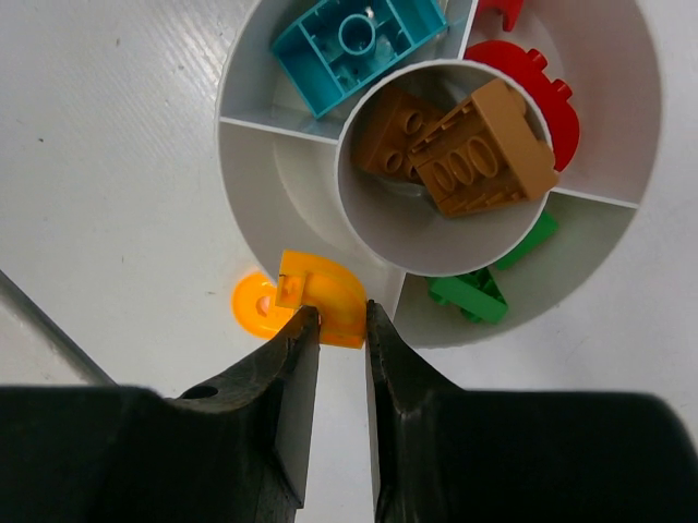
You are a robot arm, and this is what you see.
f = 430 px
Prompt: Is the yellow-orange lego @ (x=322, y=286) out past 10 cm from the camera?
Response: yes

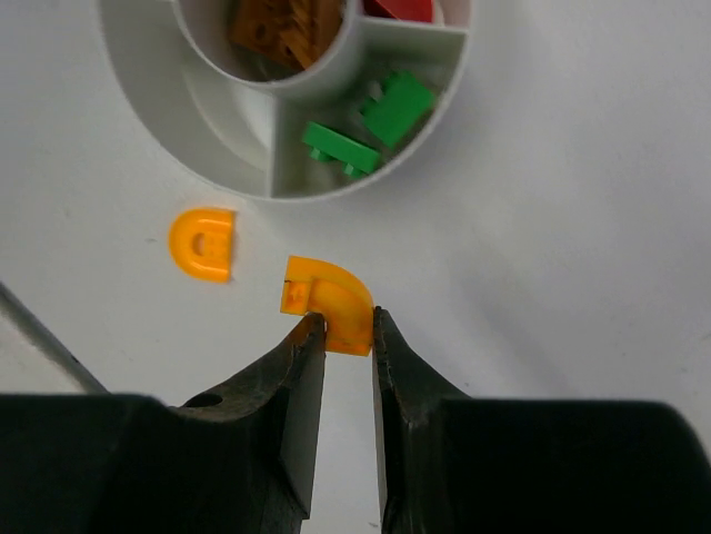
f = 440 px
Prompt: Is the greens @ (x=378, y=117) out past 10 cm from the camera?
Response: yes

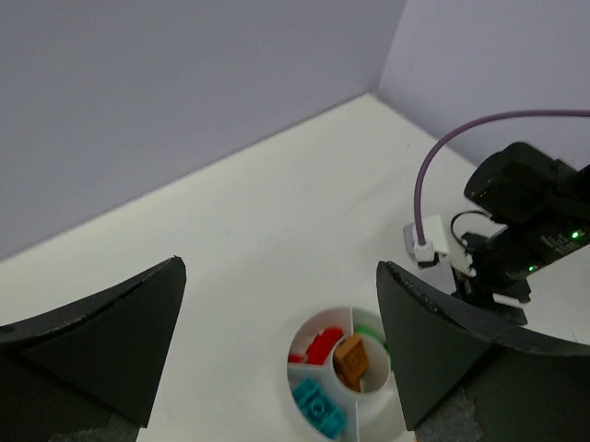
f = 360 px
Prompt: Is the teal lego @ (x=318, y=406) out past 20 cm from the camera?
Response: yes

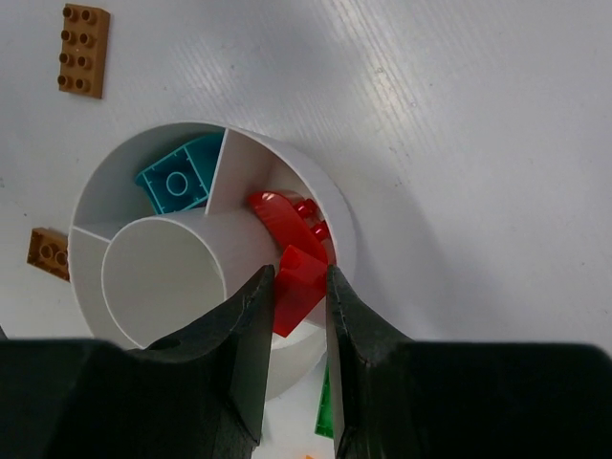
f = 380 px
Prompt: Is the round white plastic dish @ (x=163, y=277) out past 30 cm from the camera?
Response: no

